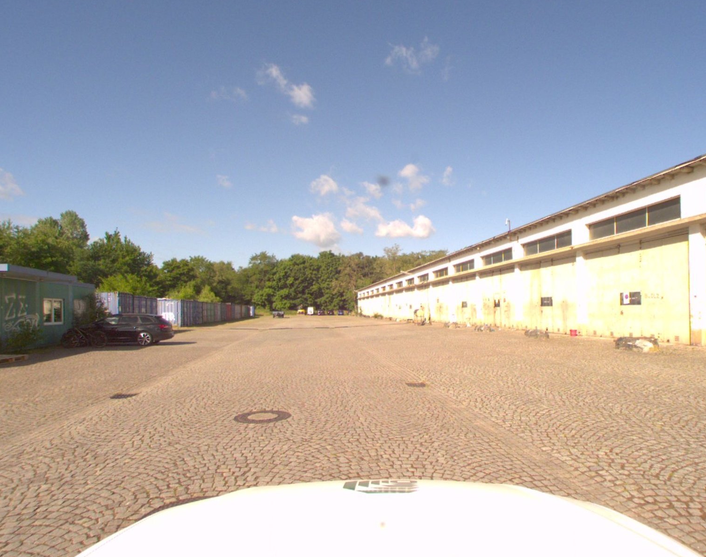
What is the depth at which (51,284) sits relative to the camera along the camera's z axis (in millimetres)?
20783

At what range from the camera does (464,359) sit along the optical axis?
12.7 meters

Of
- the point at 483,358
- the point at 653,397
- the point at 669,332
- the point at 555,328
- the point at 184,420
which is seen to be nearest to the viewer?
the point at 184,420

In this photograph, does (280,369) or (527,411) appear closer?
(527,411)

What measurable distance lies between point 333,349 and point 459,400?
10066 mm

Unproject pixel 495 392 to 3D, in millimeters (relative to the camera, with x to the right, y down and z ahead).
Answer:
(2595, 2035, 7914)

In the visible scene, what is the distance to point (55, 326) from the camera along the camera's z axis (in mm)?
21078

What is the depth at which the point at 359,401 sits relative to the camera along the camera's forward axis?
24.2 feet

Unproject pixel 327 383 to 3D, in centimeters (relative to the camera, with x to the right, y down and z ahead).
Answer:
(-50, 214, 922)

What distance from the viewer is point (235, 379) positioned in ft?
33.7

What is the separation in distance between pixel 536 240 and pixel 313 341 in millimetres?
12704

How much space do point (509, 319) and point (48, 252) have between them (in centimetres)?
5926

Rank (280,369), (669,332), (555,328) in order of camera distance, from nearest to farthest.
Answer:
(280,369)
(669,332)
(555,328)

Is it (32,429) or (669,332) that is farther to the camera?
(669,332)

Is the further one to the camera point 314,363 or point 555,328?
point 555,328

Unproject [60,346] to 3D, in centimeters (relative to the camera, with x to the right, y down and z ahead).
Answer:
(-1329, 310, 2123)

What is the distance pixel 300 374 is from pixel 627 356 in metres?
8.63

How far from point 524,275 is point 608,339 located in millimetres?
8112

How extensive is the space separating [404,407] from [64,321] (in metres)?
20.7

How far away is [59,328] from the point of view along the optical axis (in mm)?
21399

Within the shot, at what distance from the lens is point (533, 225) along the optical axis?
76.1 feet

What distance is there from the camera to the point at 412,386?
912 centimetres

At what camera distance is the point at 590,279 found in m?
18.9
